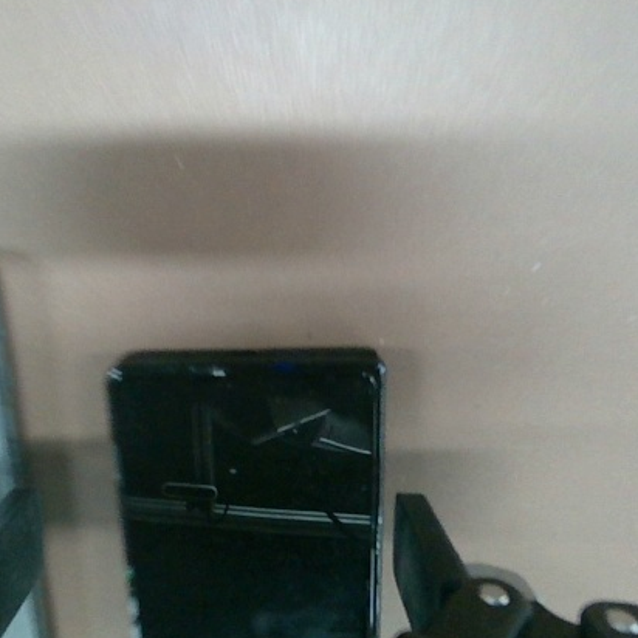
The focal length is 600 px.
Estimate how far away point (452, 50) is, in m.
0.135
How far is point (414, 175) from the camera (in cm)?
14.3
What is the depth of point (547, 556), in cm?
17.0
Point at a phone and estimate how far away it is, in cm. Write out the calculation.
Location: (248, 449)
Opposite edges: (121, 503), (380, 503)
Size in the image = 380 - 121 = 259 px
Physical size ≈ 6.7 cm
Depth = focal length * physical size / size in the image = 600 * 6.7 / 259 = 15.5 cm
